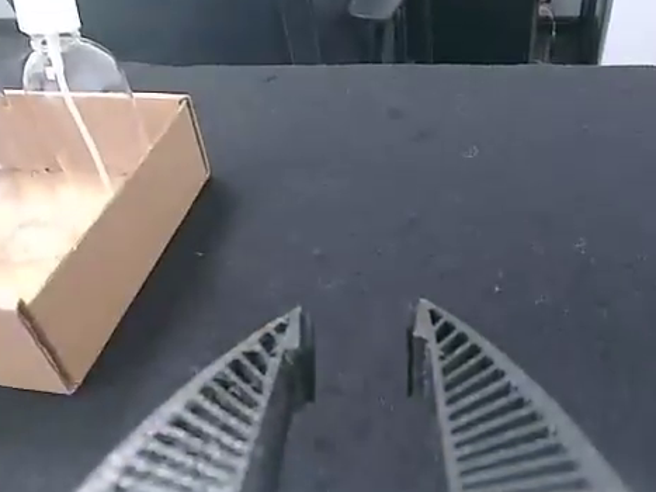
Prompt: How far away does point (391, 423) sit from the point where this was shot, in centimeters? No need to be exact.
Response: 22

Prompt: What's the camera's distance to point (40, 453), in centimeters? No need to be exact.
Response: 23

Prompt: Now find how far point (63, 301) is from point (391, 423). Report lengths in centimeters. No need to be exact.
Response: 13

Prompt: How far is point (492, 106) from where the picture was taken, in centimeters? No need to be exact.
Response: 36

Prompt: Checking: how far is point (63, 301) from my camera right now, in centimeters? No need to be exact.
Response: 24

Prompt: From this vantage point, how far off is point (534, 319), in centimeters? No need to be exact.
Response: 25

